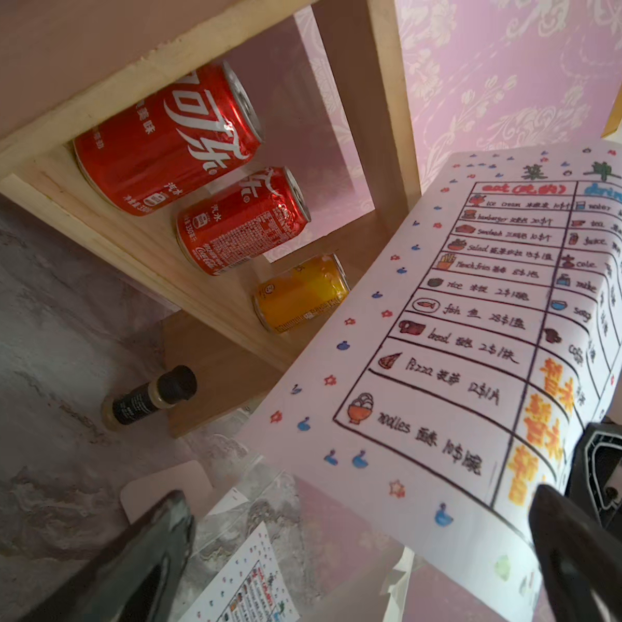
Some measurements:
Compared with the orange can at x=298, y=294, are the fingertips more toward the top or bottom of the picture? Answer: bottom
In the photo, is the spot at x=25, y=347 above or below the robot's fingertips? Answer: above
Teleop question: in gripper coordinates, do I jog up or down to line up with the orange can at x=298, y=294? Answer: down
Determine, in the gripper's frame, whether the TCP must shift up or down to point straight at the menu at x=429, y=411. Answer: down
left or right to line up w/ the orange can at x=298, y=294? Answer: left
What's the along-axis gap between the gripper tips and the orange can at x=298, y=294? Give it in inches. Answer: 12.6 in
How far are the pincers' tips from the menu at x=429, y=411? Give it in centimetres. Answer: 6.6 cm
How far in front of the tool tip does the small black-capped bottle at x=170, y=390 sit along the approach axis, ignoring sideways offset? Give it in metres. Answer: 0.268 m
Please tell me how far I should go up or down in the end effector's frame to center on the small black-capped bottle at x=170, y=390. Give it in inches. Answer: down: 7.3 in
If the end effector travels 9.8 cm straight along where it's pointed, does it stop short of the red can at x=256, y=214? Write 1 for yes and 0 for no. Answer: 1
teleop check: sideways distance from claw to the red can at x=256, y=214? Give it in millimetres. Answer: left: 92 mm
